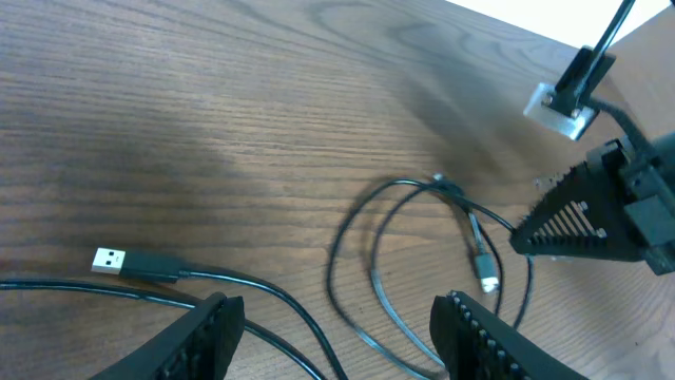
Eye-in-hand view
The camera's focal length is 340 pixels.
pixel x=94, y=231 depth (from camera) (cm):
18.1
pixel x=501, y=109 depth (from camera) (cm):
47.2
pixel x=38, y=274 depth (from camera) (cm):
16.2
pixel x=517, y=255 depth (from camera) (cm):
35.4
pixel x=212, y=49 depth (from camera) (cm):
26.9
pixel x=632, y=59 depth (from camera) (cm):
78.0
